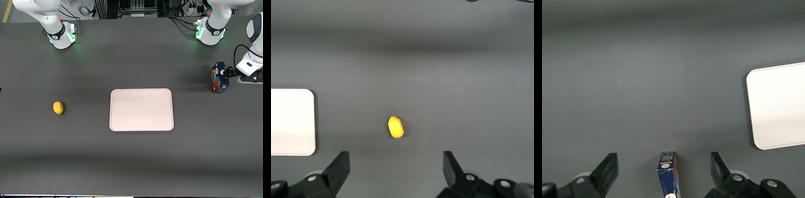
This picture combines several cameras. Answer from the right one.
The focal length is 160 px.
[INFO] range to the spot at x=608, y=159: 13.5 centimeters
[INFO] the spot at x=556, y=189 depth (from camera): 10.1 centimeters
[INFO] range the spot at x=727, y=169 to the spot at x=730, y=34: 16.6 centimeters
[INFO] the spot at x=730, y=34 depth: 20.4 centimeters
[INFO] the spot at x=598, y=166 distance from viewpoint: 12.4 centimeters
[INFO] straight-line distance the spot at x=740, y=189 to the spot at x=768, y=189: 1.4 centimeters
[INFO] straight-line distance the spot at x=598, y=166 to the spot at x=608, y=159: 1.2 centimeters
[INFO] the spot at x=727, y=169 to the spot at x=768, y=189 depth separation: 2.5 centimeters
